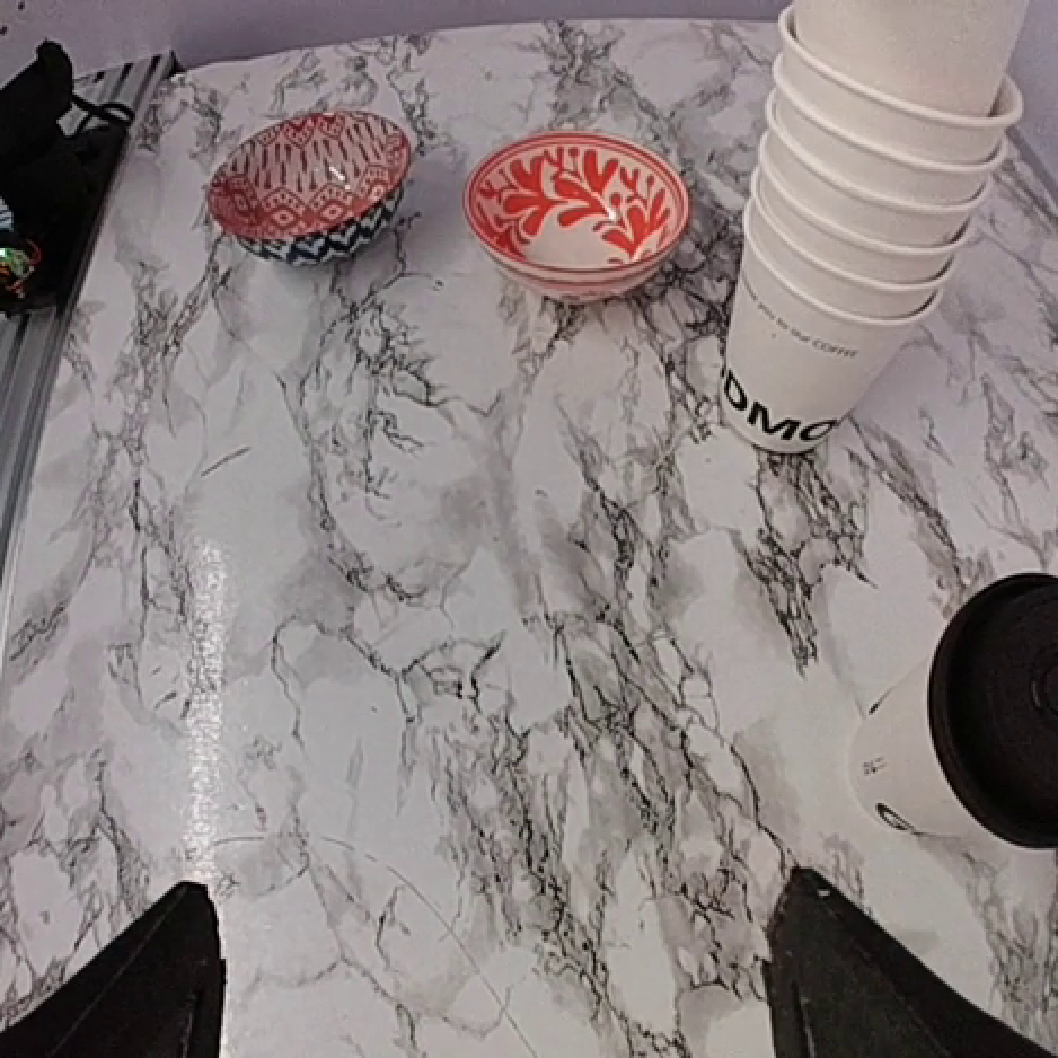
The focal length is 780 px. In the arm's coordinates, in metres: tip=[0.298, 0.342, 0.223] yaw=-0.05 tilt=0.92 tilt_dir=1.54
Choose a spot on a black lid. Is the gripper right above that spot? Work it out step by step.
Black lid: at (1041, 686)
Where the gripper would land: (511, 908)
Error right in the image ≈ 0.160 m
Error up in the image ≈ 0.046 m
Image right, in the arm's axes = (cos(yaw), sin(yaw)) = (cos(-0.05), sin(-0.05)) = (0.999, -0.050)
Image up, in the arm's axes = (-sin(yaw), cos(yaw)) = (0.050, 0.999)
Move = error right × image right + error up × image up = 0.160 × (0.999, -0.050) + 0.046 × (0.050, 0.999) = (0.162, 0.038) m
Target = tip + move = (0.298, 0.342) + (0.162, 0.038) = (0.460, 0.380) m
Distance to move = √(0.162² + 0.038²) = 0.166 m
Lined up (within 0.02 m)? 0.166 ≥ 0.02, so no
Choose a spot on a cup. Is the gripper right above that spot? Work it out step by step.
Cup: at (937, 55)
Where the gripper would land: (511, 908)
Error right in the image ≈ 0.128 m
Error up in the image ≈ 0.198 m
Image right, in the arm's axes = (cos(yaw), sin(yaw)) = (cos(-0.05), sin(-0.05)) = (0.999, -0.050)
Image up, in the arm's axes = (-sin(yaw), cos(yaw)) = (0.050, 0.999)
Move = error right × image right + error up × image up = 0.128 × (0.999, -0.050) + 0.198 × (0.050, 0.999) = (0.138, 0.191) m
Target = tip + move = (0.298, 0.342) + (0.138, 0.191) = (0.436, 0.533) m
Distance to move = √(0.138² + 0.191²) = 0.236 m
Lined up (within 0.02 m)? 0.236 ≥ 0.02, so no
